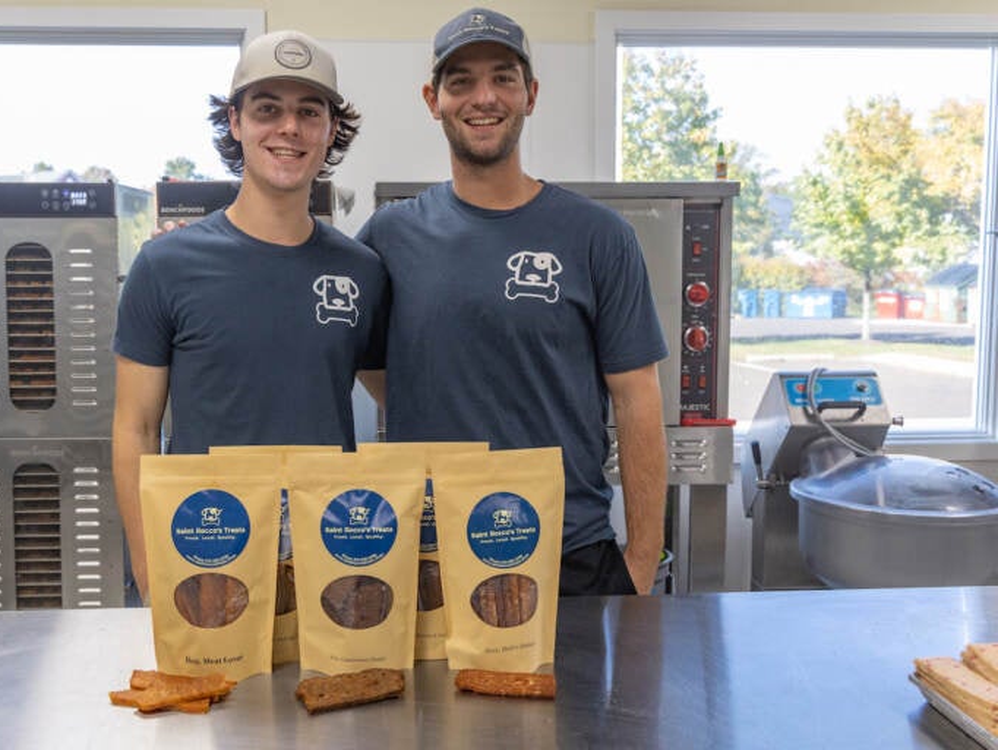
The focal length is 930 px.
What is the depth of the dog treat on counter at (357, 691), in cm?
104.8
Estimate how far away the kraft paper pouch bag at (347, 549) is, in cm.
109.7
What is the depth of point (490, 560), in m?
1.108
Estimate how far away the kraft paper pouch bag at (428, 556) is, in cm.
115.3
